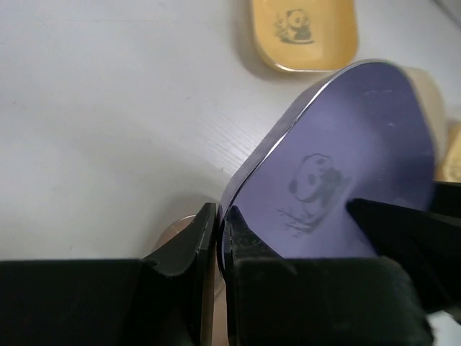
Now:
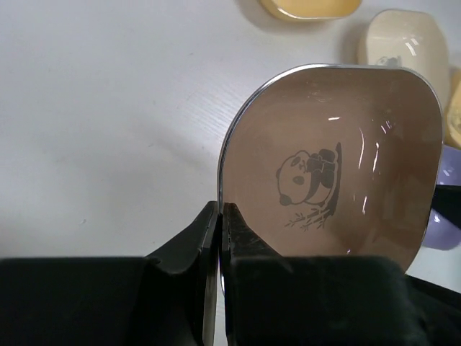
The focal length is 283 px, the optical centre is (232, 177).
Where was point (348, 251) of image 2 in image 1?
hidden
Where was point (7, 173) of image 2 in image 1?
[11, 198]
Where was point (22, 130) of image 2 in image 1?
[30, 160]
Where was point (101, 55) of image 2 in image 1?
[108, 97]
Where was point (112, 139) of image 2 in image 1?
[110, 173]
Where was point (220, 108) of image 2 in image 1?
[214, 149]
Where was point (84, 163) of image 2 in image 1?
[81, 194]
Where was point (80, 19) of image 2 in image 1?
[93, 66]
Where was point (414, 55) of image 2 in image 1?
hidden
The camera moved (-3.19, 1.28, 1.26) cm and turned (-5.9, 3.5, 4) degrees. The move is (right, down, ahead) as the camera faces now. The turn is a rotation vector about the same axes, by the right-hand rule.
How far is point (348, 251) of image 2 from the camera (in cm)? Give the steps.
Same point in image 1: hidden, so can't triangulate
Estimated depth ≈ 19.9 cm
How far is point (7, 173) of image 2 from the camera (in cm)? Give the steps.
Same point in image 1: (11, 198)
Lens distortion: small
Corrected for the turn = (11, 198) rotated by (5.9, -3.5, -4) degrees = (-16, 186)
Disparity in x = -16 − 7 = -23 px
Pixels from centre = -16 − 232 = -248 px
Depth = (focal length × move right − pixels from centre × move ahead) ÷ disparity = (283 × (-3.19) − (-248) × 1.26) ÷ (-23) = (-902.77 − (-312.48)) ÷ (-23) = -590.29 ÷ (-23) = 25.7 cm
